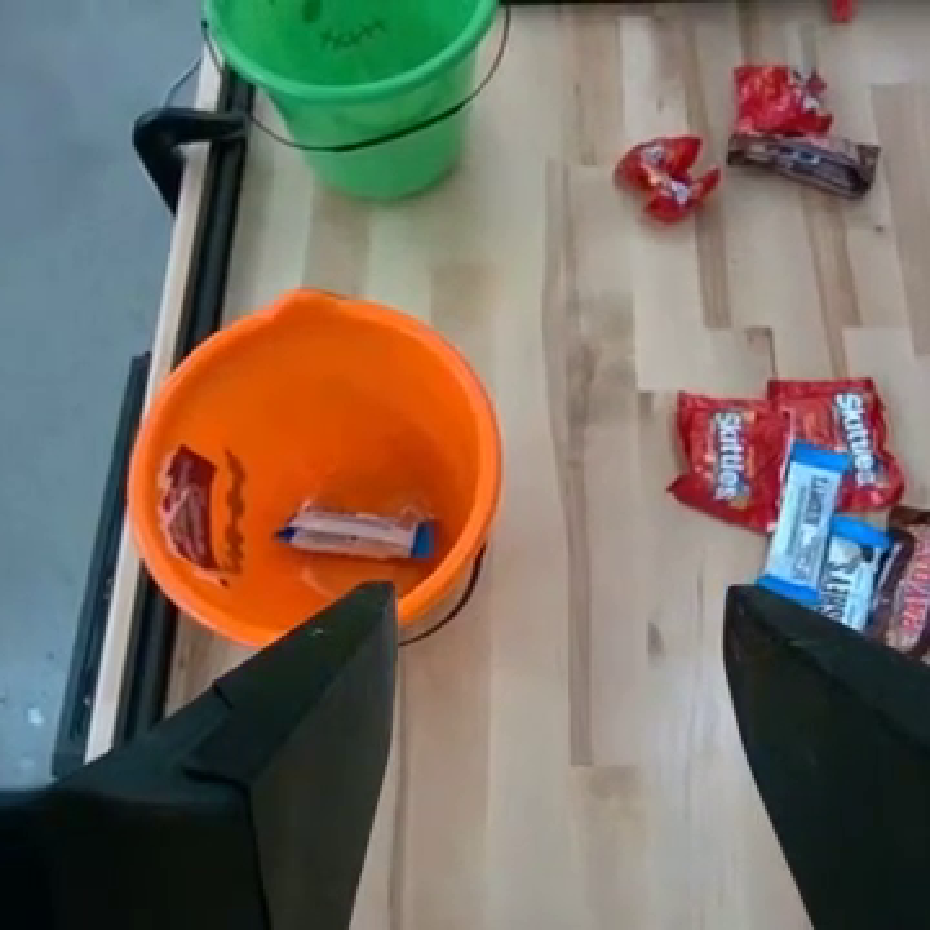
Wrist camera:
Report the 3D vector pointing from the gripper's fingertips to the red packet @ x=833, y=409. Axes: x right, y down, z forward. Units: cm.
[19.9, -5.8, 39.8]
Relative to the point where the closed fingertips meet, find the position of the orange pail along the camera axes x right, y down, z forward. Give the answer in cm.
[-10.2, -5.4, 35.3]
